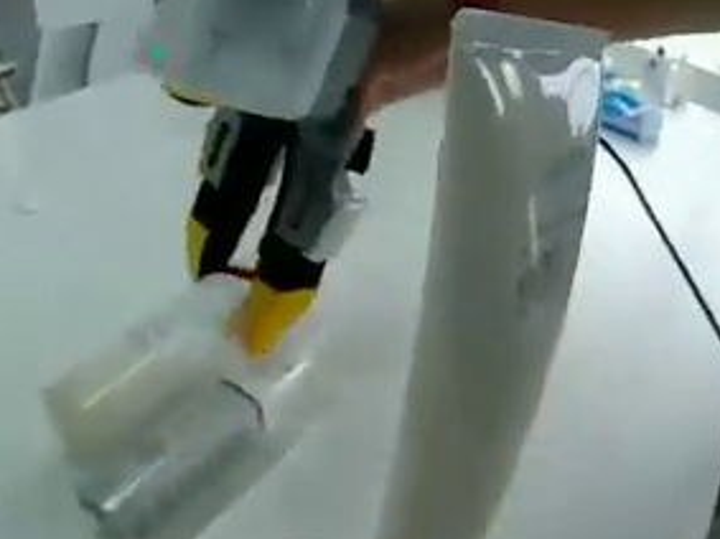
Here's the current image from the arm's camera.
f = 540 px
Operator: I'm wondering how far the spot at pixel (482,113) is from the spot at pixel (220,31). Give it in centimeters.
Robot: 12
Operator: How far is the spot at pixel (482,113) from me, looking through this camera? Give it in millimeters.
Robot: 73
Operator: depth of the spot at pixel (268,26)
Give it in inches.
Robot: 7
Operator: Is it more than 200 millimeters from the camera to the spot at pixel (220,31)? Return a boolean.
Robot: false
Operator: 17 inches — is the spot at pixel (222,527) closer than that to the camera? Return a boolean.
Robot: true
